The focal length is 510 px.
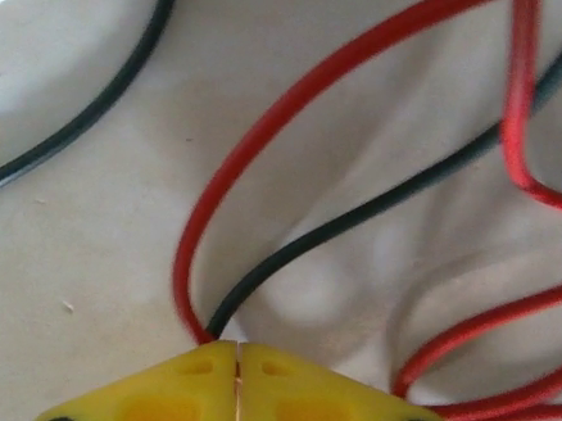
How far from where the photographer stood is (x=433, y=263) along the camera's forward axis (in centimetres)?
10.7

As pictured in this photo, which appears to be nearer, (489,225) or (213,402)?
(213,402)

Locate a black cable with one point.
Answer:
(341, 223)

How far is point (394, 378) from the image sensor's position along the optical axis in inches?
4.32

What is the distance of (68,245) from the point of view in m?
0.093

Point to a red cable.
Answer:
(207, 203)

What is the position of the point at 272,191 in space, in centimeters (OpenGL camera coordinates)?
(-0.2, 0.4, -9.8)

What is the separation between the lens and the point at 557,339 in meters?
0.115

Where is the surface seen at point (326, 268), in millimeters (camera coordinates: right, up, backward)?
(9, -12, -103)

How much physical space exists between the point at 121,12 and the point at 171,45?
11mm

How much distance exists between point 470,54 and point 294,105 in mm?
38

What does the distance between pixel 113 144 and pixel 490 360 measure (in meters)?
0.090

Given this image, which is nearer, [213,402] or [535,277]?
[213,402]

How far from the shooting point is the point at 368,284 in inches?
4.14

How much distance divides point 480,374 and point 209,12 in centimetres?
9.3

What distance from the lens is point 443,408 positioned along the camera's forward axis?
113 mm

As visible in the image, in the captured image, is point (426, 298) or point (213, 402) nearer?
point (213, 402)

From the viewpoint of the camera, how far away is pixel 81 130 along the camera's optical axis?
8.9cm

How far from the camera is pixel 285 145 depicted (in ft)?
0.318
